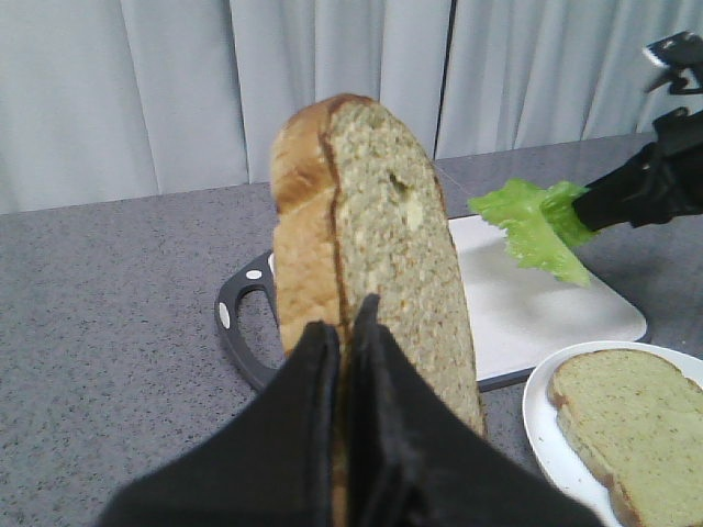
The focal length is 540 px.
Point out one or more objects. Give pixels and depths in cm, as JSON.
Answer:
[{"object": "bread", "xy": [385, 240], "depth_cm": 15.3}]

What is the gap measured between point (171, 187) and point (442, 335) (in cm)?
58.5

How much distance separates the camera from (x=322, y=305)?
0.126 meters

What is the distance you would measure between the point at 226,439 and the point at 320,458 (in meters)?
0.013

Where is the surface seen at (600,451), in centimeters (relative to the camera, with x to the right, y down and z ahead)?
(15.3, 13.1, 33.6)

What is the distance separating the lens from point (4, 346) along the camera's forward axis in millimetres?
446

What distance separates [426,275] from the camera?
0.178 metres

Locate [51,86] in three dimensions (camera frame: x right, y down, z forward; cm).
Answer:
(-33.2, -16.9, 59.9)

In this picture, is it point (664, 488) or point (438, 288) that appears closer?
point (438, 288)

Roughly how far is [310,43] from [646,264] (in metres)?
0.459

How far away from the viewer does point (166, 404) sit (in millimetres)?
395

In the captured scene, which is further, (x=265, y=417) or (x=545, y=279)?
(x=545, y=279)

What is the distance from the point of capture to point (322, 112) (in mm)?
143

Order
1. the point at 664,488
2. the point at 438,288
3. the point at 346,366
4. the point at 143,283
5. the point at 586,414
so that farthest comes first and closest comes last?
the point at 143,283 → the point at 586,414 → the point at 664,488 → the point at 438,288 → the point at 346,366

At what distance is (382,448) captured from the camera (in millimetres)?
76

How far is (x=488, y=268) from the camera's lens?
0.542 m

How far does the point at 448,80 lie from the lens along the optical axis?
754 millimetres

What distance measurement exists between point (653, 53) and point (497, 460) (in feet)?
1.242
